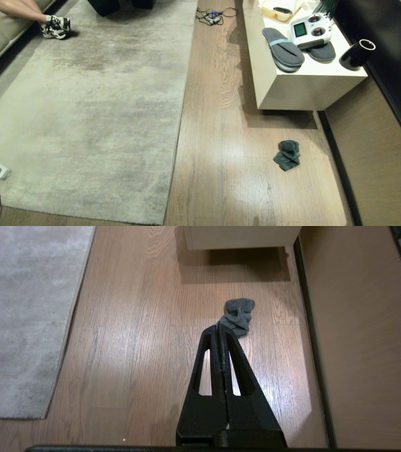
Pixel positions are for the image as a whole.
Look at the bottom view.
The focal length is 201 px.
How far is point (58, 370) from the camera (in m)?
0.728
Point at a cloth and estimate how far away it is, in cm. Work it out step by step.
Position in the image: (238, 315)
Endpoints: (224, 313), (251, 320)
Apparent size = √((251 - 224)² + (320 - 313)²) = 28 px
Actual size ≈ 10.4 cm
Distance = focal length × actual size / apparent size = 201 × 10.4 / 28 = 74.7 cm
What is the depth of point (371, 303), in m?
0.434
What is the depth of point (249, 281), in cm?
80.3
